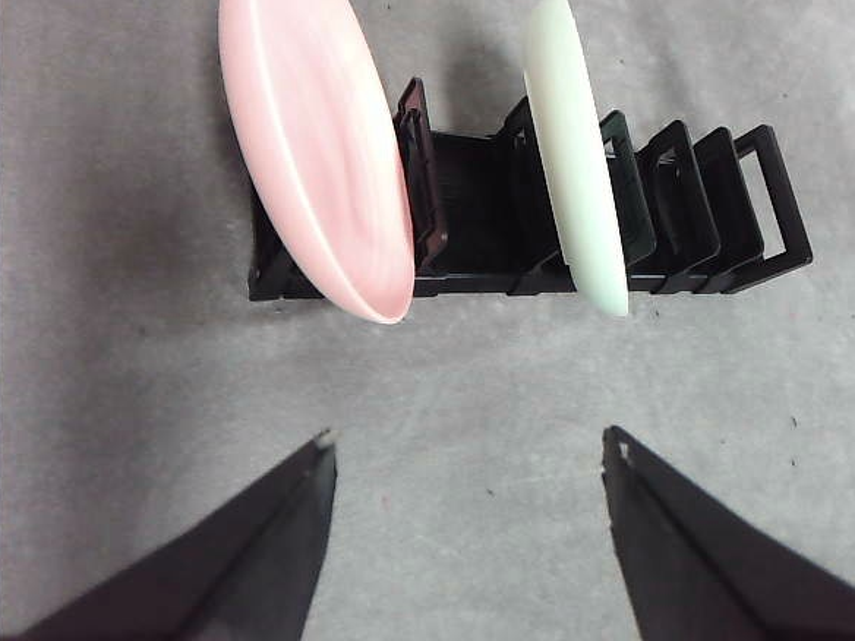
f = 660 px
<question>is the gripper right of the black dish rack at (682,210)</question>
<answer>No.</answer>
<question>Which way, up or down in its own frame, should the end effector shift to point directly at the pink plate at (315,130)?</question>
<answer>In the gripper's frame, pointing straight at the pink plate at (315,130) requires the gripper to move up.</answer>
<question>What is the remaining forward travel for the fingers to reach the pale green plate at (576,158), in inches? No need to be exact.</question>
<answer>9 inches ahead.</answer>
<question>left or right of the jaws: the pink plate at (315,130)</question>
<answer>Going by the photo, left.</answer>
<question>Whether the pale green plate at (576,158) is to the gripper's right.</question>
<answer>Yes.</answer>
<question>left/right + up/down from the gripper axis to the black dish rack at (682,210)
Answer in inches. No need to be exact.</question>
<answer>It's 6 inches to the right and 2 inches down.</answer>
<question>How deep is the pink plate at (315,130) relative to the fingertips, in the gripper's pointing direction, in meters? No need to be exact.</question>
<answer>I'd say 0.25 meters.</answer>
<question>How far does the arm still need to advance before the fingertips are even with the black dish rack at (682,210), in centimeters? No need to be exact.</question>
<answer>I'd say 40 centimeters.</answer>
